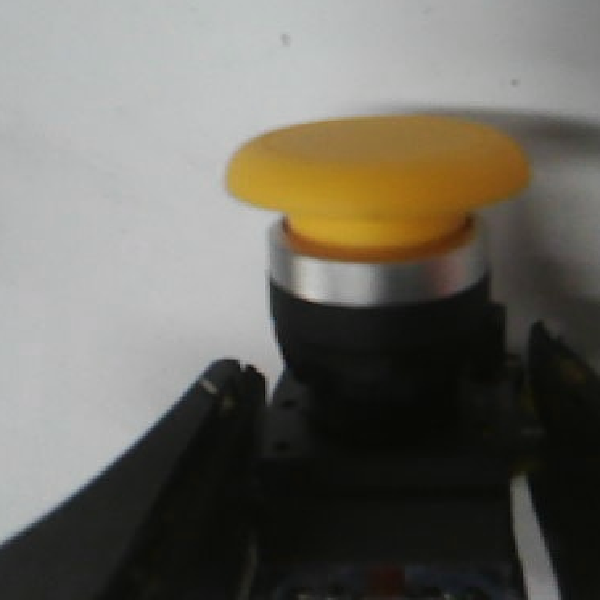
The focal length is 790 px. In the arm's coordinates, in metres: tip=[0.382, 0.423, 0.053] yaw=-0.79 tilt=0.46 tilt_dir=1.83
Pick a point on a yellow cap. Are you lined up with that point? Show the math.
Yellow cap: at (364, 185)
Spot straight below the gripper: (394, 412)
Offset right in the image: about 0.005 m (measured parallel to the ground, though from here the point appears left of the landing spot)
Offset up in the image: about 0.036 m
Image right, in the arm's axes = (cos(yaw), sin(yaw)) = (cos(-0.79), sin(-0.79)) = (0.704, -0.710)
Image up, in the arm's axes = (-sin(yaw), cos(yaw)) = (0.710, 0.704)
Move = offset right * image right + offset up * image up = 0.005 * (0.704, -0.710) + 0.036 * (0.710, 0.704) = (0.029, 0.022) m
Goal = tip + move = (0.382, 0.423) + (0.029, 0.022) = (0.411, 0.445) m
Length of the move = sqrt(0.029^2 + 0.022^2) = 0.036 m
Lined up (within 0.02 m)? 0.036 >= 0.02, so no
